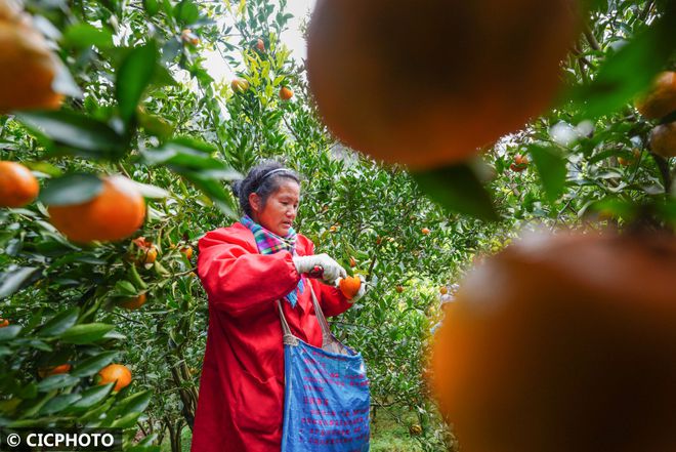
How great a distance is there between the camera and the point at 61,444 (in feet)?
1.71

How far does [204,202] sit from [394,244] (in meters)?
1.71

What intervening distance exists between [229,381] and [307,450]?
26 centimetres

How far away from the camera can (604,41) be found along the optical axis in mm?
772

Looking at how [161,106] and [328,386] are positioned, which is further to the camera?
[161,106]

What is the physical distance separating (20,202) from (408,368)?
200 centimetres

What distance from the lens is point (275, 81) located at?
1707mm

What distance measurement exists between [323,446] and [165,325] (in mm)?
660

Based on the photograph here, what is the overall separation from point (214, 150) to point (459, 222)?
163 cm

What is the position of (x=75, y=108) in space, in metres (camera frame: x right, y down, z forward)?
(-0.28, -0.12, 0.48)

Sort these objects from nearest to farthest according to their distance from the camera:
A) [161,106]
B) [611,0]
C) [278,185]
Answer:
[611,0]
[278,185]
[161,106]

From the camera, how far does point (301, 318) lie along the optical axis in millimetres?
1276

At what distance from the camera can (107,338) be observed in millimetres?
642

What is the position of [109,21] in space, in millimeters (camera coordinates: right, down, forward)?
(-287, -256, 570)

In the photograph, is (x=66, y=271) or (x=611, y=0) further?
(x=611, y=0)

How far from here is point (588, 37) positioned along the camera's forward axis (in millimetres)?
329

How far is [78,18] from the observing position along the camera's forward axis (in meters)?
0.42

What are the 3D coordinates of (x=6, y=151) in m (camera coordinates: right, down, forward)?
(-0.84, -0.19, 1.16)

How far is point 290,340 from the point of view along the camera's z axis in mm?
1162

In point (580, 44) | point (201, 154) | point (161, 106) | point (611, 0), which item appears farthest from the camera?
point (161, 106)

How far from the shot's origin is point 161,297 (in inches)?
33.9

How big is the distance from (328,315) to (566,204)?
0.87 metres

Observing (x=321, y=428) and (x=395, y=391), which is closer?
(x=321, y=428)
